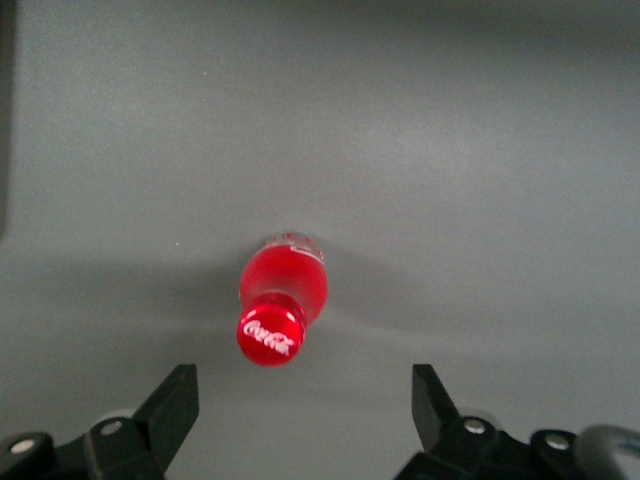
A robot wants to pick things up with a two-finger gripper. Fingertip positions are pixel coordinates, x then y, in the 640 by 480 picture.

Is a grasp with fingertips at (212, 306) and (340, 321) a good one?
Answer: Yes

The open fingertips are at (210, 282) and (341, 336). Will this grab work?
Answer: Yes

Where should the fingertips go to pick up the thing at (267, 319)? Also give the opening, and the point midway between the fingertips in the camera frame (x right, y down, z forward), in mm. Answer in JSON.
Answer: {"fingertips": [[224, 299], [327, 323]], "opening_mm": 48, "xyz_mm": [-22, 32, 174]}

